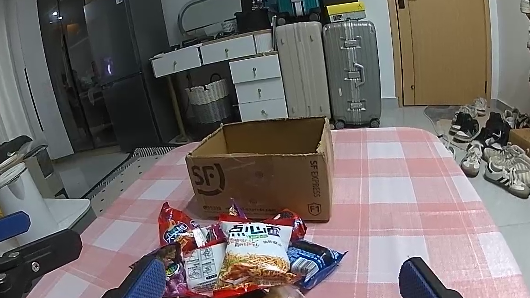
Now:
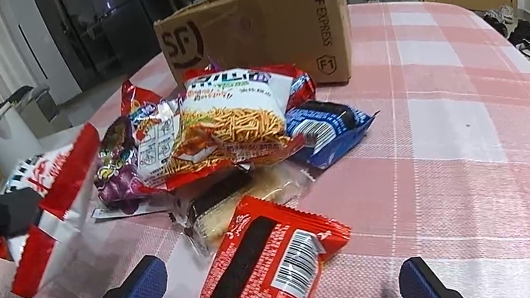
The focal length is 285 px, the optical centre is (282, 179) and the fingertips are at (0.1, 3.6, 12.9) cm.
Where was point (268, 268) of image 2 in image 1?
out of view
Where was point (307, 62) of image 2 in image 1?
[300, 205]
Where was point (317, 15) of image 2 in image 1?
[311, 175]
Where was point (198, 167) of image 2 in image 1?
[236, 287]
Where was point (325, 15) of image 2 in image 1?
[317, 176]
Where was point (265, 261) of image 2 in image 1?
out of view
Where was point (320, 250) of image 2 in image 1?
out of view
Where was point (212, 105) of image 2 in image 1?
[247, 251]
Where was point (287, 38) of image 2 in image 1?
[288, 188]
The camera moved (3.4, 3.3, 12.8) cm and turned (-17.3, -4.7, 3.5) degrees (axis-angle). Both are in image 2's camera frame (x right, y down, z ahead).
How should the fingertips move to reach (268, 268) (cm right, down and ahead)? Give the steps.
Match in image 1: out of view, so can't triangulate
Estimated depth ≈ 13.3 cm
Right of the camera ≈ -0.7 cm
Down from the camera ≈ 4.3 cm
From the fingertips = (right, down, depth) - fingertips = (-0.7, 4.3, 13.3) - (0.1, 3.6, 12.9) = (-0.8, 0.7, 0.4) cm
Is that point where the fingertips would close? yes
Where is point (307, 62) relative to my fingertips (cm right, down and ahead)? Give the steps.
Match in image 1: (300, 205)
Lens distortion: too large to triangulate
Estimated depth ≈ 28.3 cm
Right of the camera ≈ 2.6 cm
Down from the camera ≈ -12.4 cm
From the fingertips = (right, down, depth) - fingertips = (2.6, -12.4, 28.3) - (0.1, 3.6, 12.9) = (2.5, -16.0, 15.4) cm
Is that point where the fingertips would close? no
